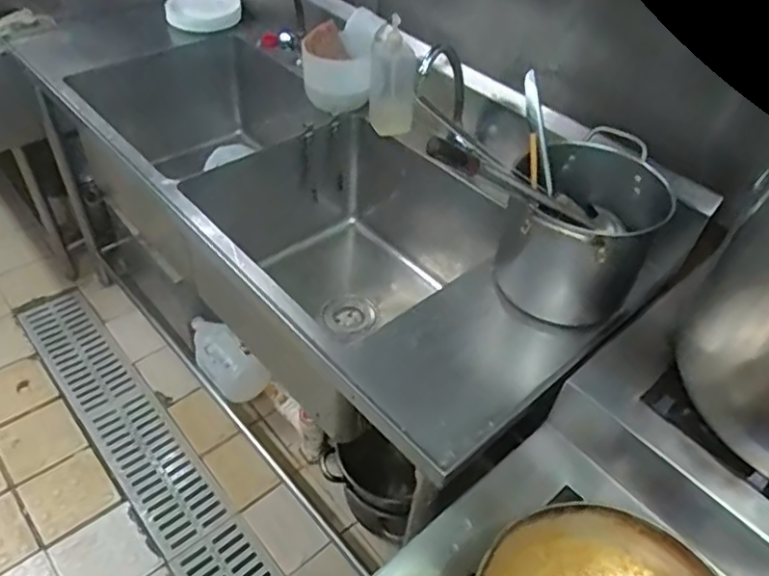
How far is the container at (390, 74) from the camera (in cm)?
138.2
